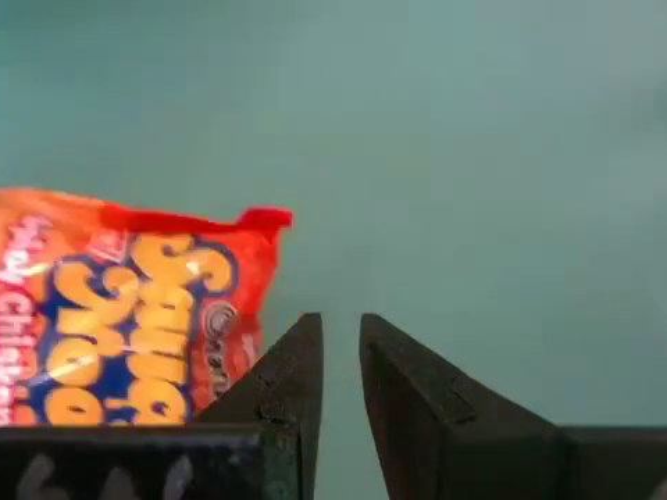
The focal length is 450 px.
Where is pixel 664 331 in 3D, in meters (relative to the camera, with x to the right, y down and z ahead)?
(0.245, 0.061, 0.349)

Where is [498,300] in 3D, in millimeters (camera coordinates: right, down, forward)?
(94, 29, 266)

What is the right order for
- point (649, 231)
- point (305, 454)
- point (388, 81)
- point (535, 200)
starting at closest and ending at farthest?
point (305, 454) < point (388, 81) < point (535, 200) < point (649, 231)

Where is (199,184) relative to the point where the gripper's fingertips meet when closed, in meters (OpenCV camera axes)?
(-0.058, -0.048, 0.075)

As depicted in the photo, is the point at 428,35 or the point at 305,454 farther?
the point at 428,35

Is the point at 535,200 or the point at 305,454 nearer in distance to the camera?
the point at 305,454

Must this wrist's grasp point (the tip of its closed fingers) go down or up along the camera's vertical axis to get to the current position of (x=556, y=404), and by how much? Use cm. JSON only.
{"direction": "down", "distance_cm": 7.5}

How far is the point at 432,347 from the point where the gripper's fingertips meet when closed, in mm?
142

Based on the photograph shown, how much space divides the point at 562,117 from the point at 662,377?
20.4 cm

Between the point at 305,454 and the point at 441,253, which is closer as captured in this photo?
the point at 305,454

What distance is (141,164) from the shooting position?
0.17 metres

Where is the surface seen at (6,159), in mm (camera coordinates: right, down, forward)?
(-116, -32, 150)

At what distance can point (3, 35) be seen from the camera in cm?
15.3

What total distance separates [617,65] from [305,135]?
27.5 centimetres

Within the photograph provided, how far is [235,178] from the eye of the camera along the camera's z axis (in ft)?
0.63

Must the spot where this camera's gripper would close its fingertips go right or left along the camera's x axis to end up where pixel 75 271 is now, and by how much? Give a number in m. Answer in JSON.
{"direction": "left", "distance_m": 0.083}

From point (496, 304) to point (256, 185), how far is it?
0.16 meters

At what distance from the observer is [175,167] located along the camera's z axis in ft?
0.59

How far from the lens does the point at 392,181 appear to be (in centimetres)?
23.5

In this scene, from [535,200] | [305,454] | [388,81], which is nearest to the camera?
[305,454]

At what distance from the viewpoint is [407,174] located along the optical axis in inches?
9.48

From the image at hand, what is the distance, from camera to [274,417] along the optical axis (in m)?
0.06

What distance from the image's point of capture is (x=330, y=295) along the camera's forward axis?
0.692ft

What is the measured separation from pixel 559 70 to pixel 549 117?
37 mm

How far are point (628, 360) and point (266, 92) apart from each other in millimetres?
303

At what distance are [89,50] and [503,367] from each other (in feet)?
0.85

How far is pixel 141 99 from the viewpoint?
6.91 inches
